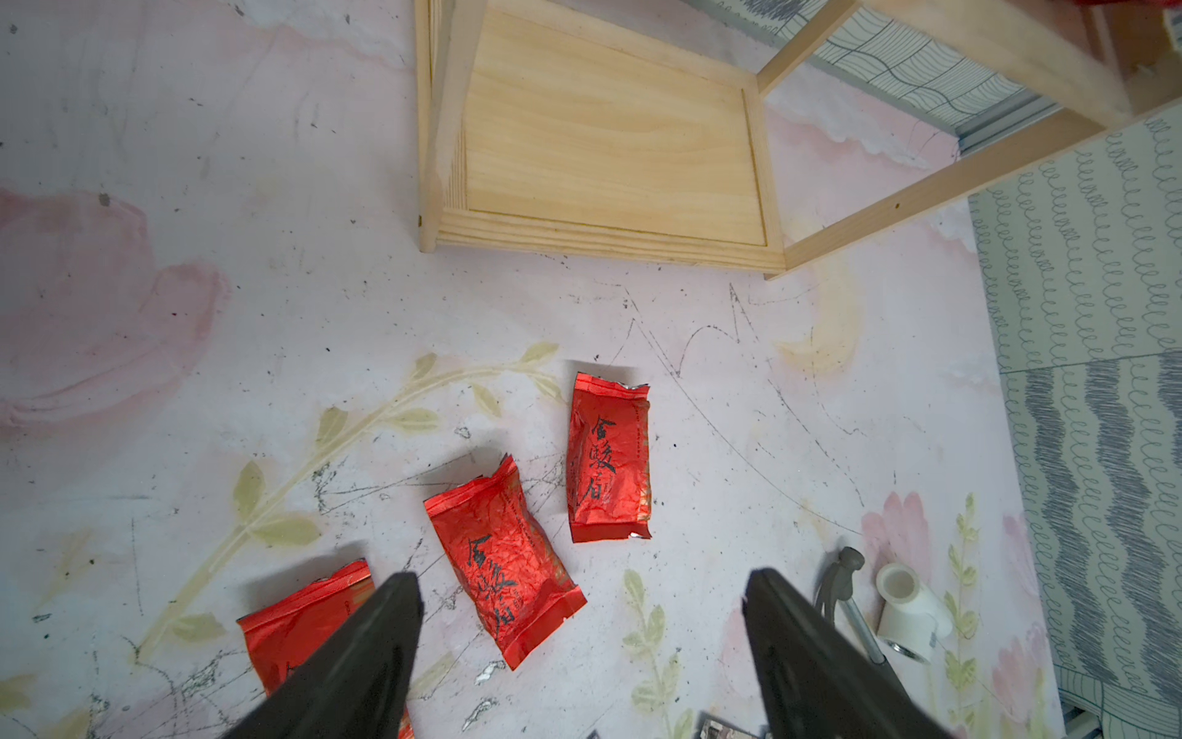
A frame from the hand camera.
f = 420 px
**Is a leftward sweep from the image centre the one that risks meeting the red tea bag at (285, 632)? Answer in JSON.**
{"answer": "yes"}

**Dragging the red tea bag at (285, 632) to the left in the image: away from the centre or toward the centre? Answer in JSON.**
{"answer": "away from the centre"}

